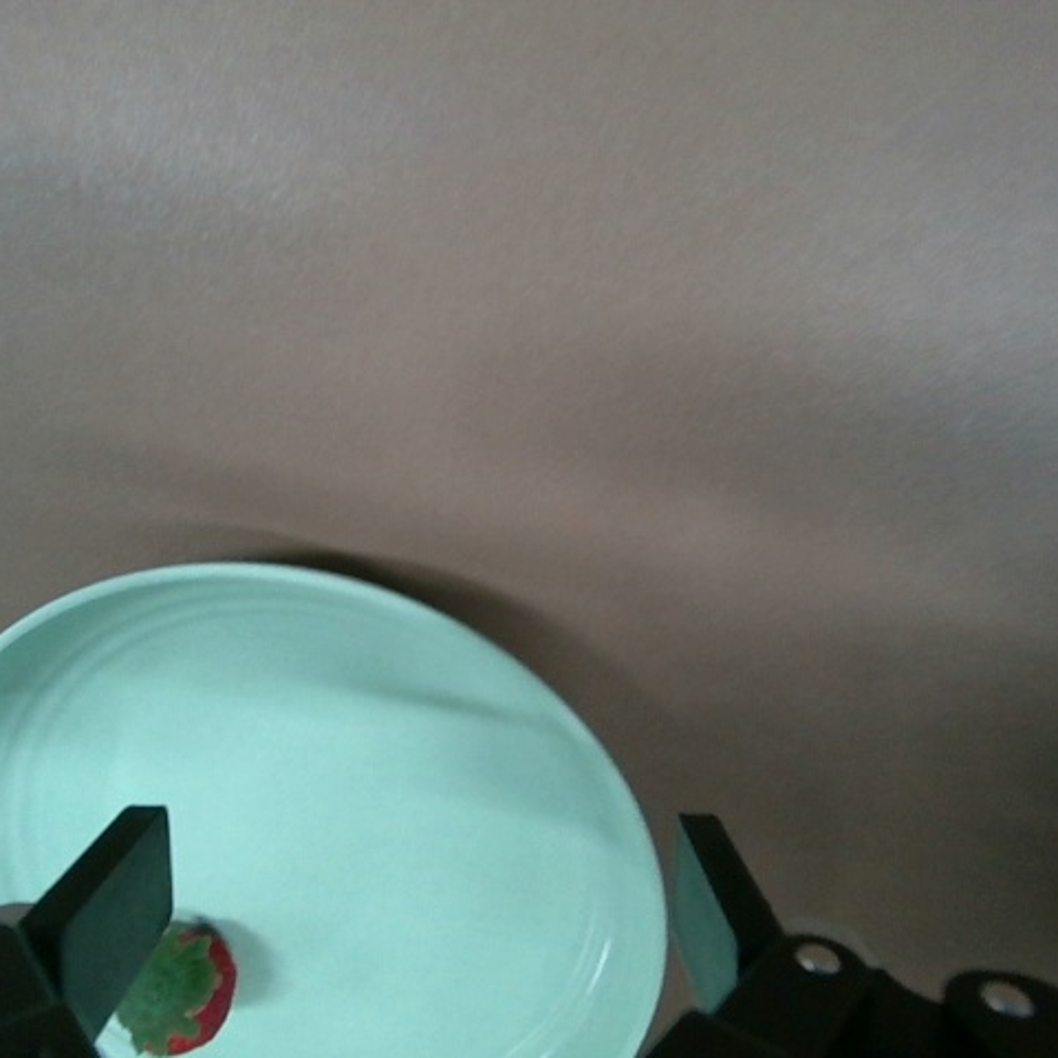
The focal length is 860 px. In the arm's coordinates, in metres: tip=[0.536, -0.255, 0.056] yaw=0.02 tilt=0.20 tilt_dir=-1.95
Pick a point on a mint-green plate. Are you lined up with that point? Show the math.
Mint-green plate: at (426, 774)
Where the gripper would land: (452, 724)
Offset right in the picture ≈ -0.007 m
Offset up in the picture ≈ -0.016 m
Picture right, in the arm's axes = (cos(yaw), sin(yaw)) = (cos(0.02), sin(0.02)) = (1.000, 0.020)
Picture up, in the arm's axes = (-sin(yaw), cos(yaw)) = (-0.020, 1.000)
Move = offset right × picture right + offset up × picture up = -0.007 × (1.000, 0.020) + (-0.016) × (-0.020, 1.000) = (-0.007, -0.016) m
Goal = tip + move = (0.536, -0.255) + (-0.007, -0.016) = (0.529, -0.271) m
Distance to move = √((-0.007)² + (-0.016)²) = 0.017 m
Lined up (within 0.02 m)? 0.017 < 0.02, so yes
